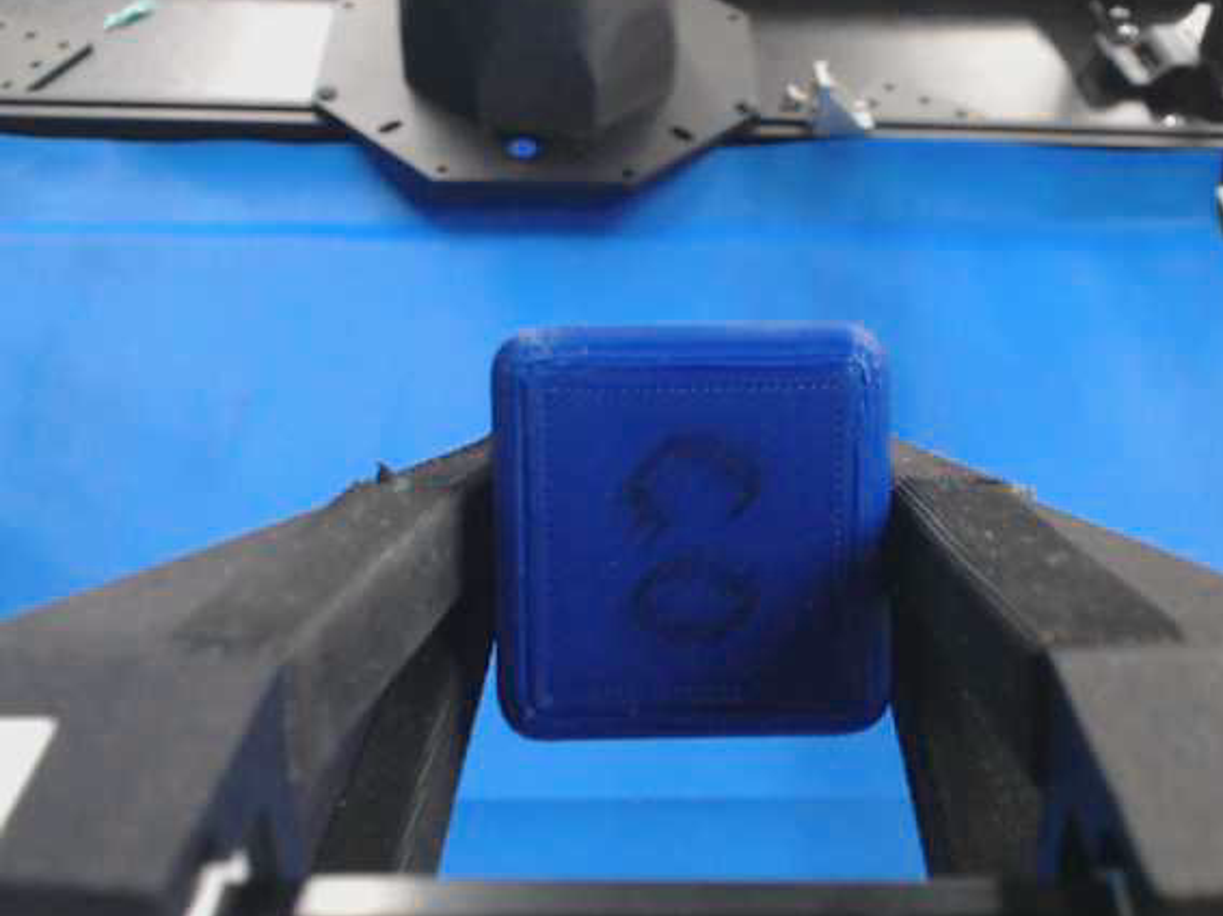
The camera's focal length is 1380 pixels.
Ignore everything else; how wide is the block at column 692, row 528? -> around 38 millimetres
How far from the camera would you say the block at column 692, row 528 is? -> around 135 millimetres
